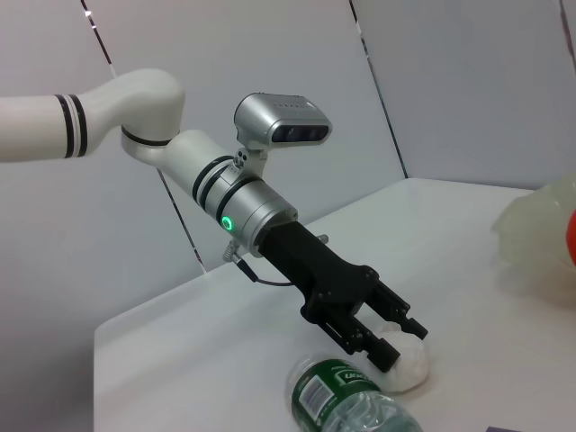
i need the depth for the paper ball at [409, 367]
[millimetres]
Roughly 415 millimetres.
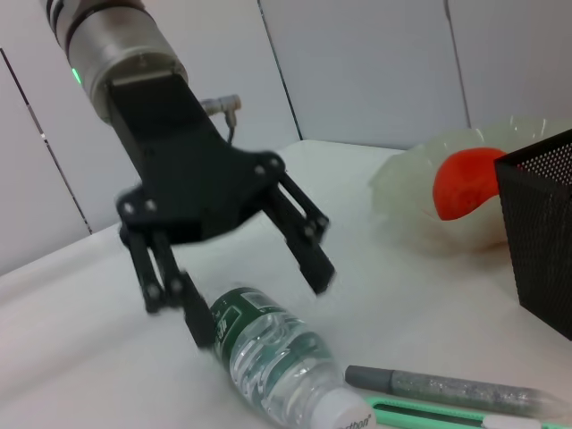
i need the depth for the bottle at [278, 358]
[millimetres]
Roughly 312 millimetres.
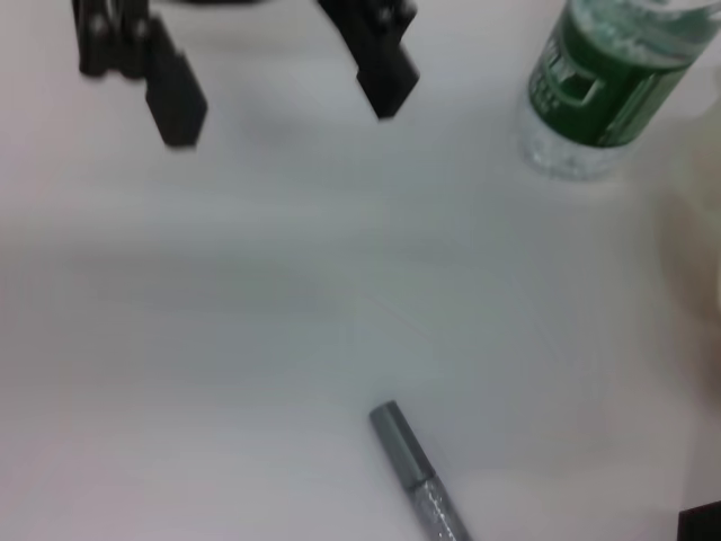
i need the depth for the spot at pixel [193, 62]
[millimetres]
Roughly 347 millimetres.
